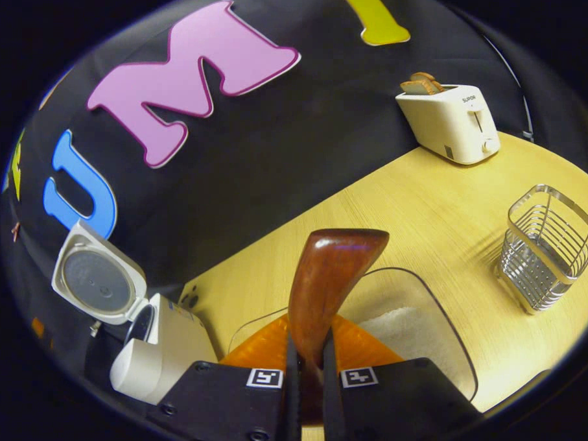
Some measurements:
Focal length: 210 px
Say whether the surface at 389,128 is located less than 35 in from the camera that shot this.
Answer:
yes
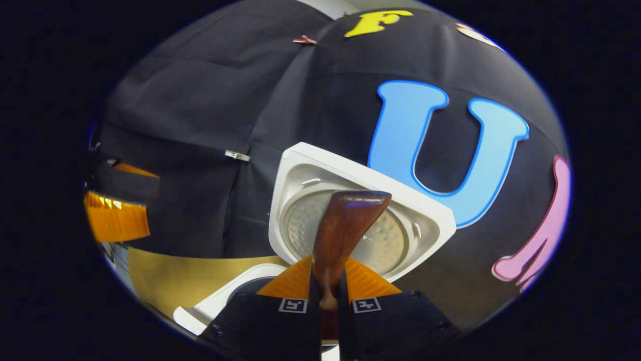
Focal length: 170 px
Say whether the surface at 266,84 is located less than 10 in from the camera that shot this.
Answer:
no
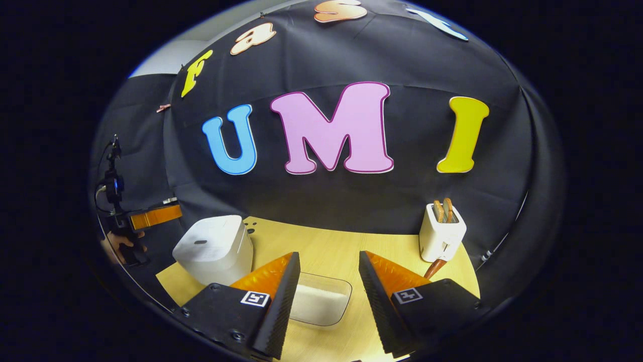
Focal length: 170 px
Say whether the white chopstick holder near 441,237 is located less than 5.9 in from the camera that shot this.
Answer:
no
